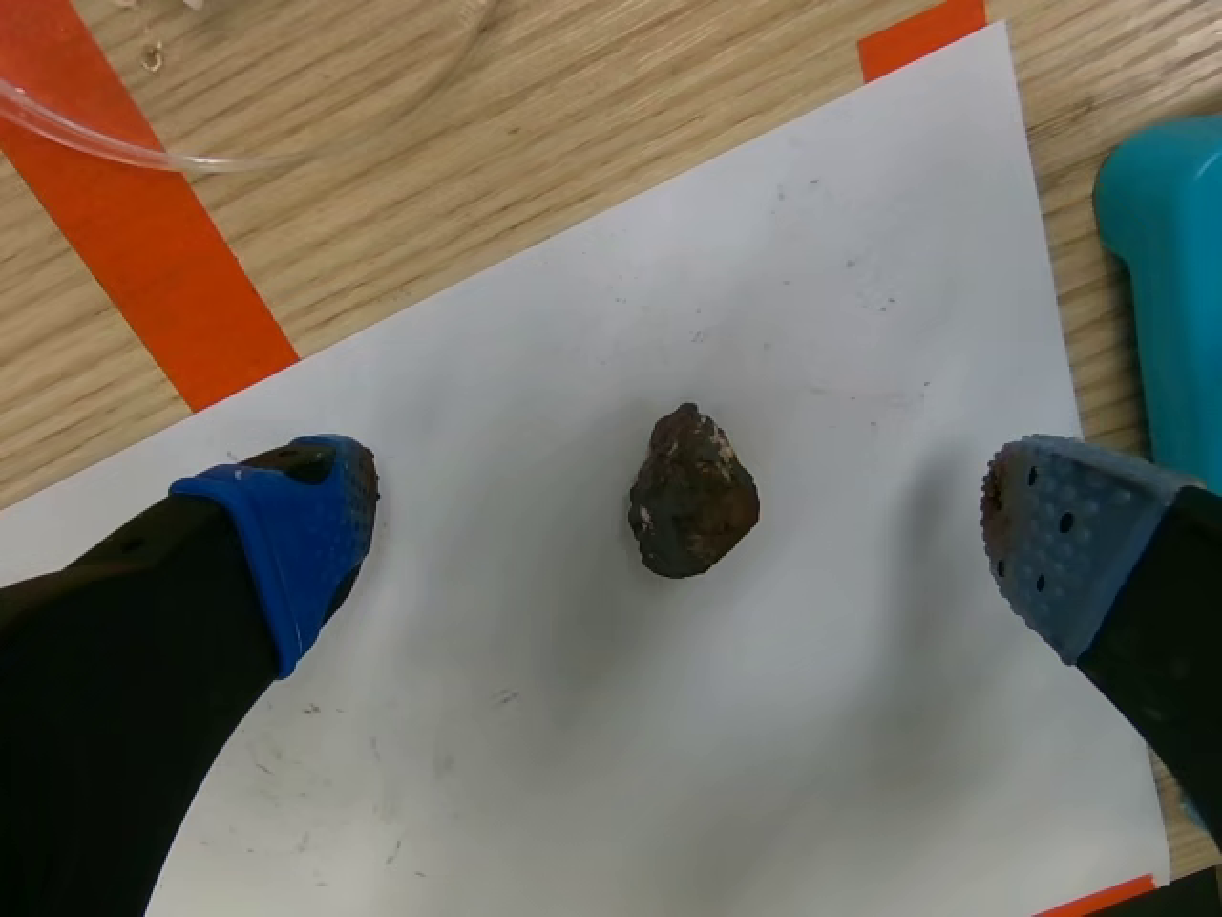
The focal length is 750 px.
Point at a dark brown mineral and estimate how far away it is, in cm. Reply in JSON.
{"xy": [692, 495], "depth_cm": 11.3}
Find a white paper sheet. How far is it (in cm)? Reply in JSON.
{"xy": [571, 763], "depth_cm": 15.7}
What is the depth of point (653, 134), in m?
0.111
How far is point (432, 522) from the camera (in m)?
0.132
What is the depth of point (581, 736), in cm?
15.4
